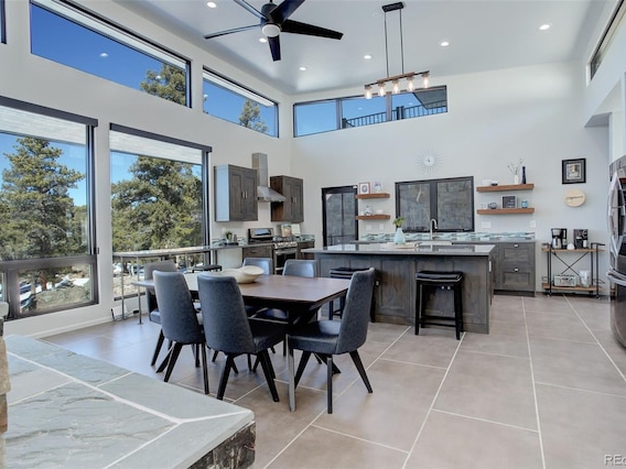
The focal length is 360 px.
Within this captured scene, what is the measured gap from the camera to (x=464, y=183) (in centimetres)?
698

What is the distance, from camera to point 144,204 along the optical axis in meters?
5.64

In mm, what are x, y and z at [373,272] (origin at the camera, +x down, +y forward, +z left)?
(285, 2709, -452)

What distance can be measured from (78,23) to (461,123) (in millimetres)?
6354

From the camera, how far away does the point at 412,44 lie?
5.93 metres

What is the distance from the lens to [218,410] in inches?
30.1

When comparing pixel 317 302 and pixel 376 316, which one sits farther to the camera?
pixel 376 316

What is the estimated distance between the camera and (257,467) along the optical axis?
1.92 meters

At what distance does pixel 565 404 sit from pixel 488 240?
447 centimetres

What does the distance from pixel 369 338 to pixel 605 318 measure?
311 cm

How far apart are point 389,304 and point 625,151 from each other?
3.11 metres

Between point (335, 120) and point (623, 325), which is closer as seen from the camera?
point (623, 325)

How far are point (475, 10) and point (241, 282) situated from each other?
4821mm

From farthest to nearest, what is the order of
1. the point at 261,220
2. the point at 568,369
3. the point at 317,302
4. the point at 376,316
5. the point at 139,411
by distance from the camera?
1. the point at 261,220
2. the point at 376,316
3. the point at 568,369
4. the point at 317,302
5. the point at 139,411

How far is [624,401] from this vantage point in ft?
8.08

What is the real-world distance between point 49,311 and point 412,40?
640cm

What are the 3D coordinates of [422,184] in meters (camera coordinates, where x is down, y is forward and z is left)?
(-1.03, 7.38, -2.25)

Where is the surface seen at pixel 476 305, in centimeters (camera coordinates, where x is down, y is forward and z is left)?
(81, 411, -187)

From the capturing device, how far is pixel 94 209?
494 centimetres

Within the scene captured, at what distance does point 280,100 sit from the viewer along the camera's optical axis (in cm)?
842

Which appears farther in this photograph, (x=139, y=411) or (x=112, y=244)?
(x=112, y=244)

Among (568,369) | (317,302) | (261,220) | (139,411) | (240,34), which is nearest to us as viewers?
(139,411)

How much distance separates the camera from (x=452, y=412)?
7.88 ft
